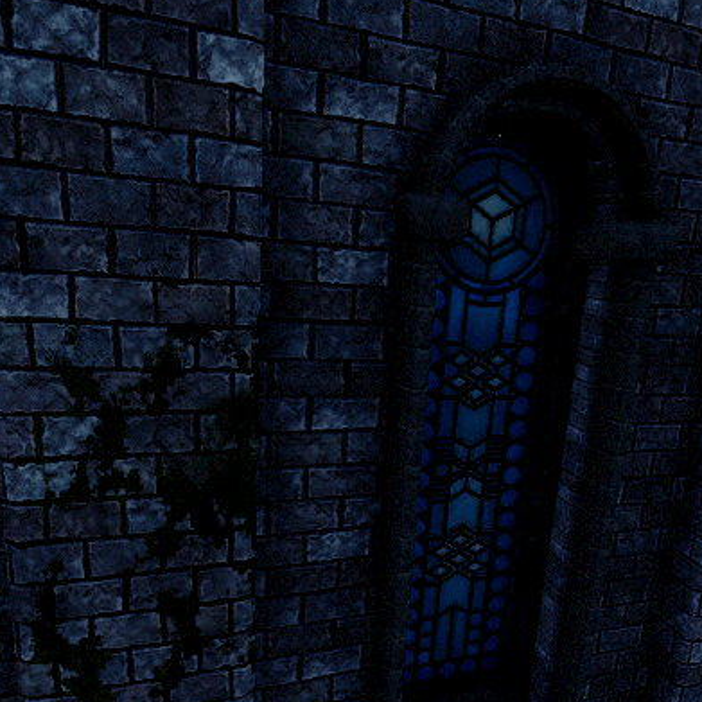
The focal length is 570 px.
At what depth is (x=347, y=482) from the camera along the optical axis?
3085 mm

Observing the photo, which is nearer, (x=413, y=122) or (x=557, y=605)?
(x=413, y=122)

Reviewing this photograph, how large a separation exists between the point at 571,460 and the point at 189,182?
2.60m

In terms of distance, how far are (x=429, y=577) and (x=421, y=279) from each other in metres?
2.21

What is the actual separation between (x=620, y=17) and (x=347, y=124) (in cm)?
157

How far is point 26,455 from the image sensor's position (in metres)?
2.47

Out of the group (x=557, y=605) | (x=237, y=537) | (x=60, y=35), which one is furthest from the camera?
(x=557, y=605)

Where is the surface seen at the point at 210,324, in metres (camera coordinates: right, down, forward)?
(-0.57, -0.10, 2.52)

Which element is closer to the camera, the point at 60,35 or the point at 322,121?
the point at 60,35

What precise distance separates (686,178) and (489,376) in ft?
5.37

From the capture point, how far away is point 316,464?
3030 millimetres

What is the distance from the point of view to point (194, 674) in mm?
2787

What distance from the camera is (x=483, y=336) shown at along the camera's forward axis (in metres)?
3.58

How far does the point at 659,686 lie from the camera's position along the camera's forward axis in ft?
12.2

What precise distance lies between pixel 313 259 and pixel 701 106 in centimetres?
237

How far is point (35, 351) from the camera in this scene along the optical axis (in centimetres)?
241

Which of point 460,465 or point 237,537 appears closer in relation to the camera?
point 237,537

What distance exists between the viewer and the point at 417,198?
2593 mm

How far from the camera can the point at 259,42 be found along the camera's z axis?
241cm

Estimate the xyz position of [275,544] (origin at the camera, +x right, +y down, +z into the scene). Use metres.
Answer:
(-0.39, 1.04, 3.06)

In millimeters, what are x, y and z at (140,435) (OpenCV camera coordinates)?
(-867, 367, 2545)

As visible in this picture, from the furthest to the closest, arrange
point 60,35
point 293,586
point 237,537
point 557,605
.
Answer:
point 557,605, point 293,586, point 237,537, point 60,35

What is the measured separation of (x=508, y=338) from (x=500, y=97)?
150 cm
